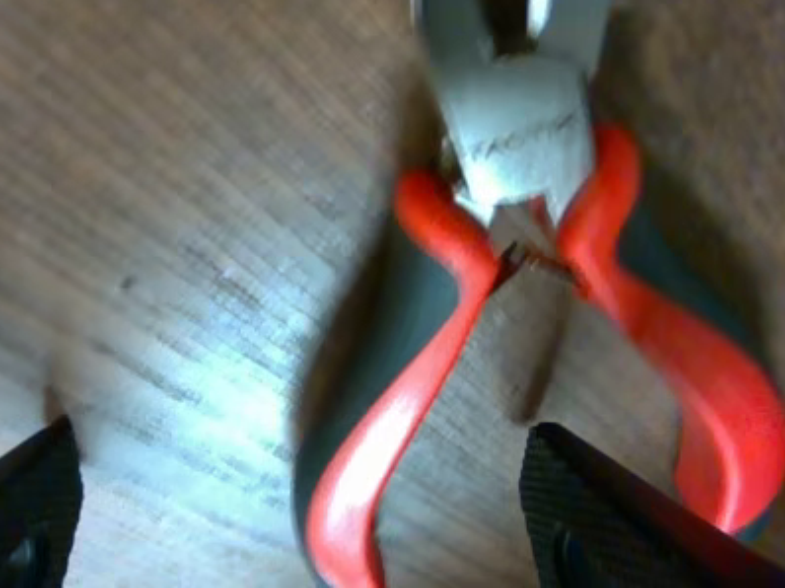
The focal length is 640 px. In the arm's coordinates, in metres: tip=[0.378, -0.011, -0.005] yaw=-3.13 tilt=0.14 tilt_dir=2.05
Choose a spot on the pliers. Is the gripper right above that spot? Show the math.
Pliers: at (547, 156)
Where the gripper would land: (300, 460)
Error right in the picture: about 0.025 m
Error up in the picture: about 0.052 m
Picture right, in the arm's axes = (cos(yaw), sin(yaw)) = (cos(-3.13), sin(-3.13)) = (-1.000, -0.012)
Picture up, in the arm's axes = (-sin(yaw), cos(yaw)) = (0.012, -1.000)
Move = error right * picture right + error up * picture up = 0.025 * (-1.000, -0.012) + 0.052 * (0.012, -1.000) = (-0.024, -0.052) m
Goal = tip + move = (0.378, -0.011) + (-0.024, -0.052) = (0.354, -0.063) m
Length of the move = sqrt((-0.024)^2 + (-0.052)^2) = 0.057 m
Lined up (within 0.02 m)? 0.057 >= 0.02, so no
